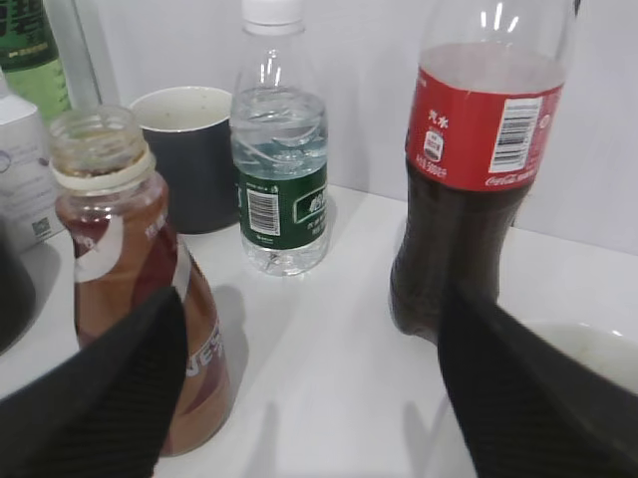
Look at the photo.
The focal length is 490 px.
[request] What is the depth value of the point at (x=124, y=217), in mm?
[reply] 160 millimetres
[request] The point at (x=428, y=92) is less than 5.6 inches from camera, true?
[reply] no
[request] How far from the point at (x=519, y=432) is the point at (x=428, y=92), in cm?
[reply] 15.3 centimetres
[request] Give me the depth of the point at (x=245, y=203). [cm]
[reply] 30.0 centimetres
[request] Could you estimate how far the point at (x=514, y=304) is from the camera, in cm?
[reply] 30.3 centimetres
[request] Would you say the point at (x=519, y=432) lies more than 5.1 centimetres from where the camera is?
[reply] yes
